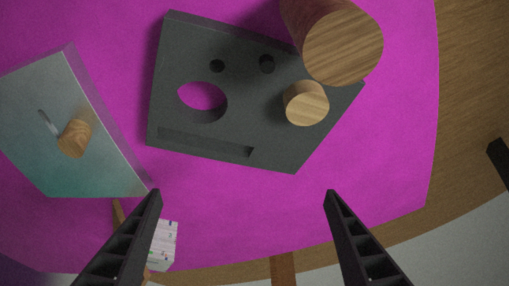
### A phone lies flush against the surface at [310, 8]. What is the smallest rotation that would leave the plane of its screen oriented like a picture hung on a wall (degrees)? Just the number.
0

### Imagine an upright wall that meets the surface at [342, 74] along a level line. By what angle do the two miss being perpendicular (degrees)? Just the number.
0

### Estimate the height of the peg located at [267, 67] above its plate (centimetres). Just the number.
0.9

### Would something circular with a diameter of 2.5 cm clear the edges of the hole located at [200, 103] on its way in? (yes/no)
Yes.

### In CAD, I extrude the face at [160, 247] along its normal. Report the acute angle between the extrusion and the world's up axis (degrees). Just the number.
90

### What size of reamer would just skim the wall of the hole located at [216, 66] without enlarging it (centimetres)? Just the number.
1.1

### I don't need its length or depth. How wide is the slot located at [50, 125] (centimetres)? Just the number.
0.9

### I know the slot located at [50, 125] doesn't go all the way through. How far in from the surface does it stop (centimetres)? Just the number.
0.4

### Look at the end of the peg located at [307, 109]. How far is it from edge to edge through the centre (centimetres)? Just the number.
3.1

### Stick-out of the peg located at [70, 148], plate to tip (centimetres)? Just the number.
2.3

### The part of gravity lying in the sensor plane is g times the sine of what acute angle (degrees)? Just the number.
48

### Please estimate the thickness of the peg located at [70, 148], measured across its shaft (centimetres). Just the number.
2.6

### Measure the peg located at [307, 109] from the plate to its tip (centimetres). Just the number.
1.4

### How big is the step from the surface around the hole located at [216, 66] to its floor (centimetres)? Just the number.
1.0

